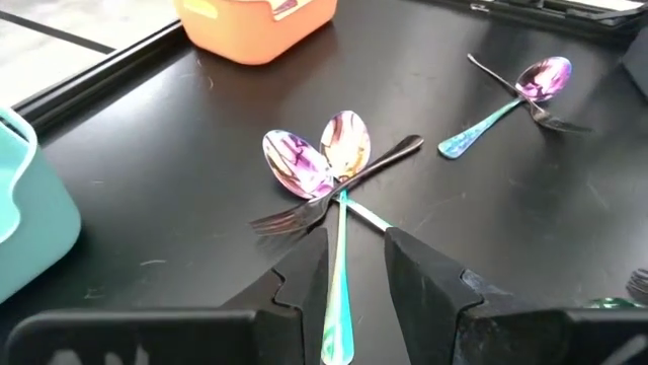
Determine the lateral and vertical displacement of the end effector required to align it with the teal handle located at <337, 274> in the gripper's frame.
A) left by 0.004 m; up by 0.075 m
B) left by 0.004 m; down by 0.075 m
B)
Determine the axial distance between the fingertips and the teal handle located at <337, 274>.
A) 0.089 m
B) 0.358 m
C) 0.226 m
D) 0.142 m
A)
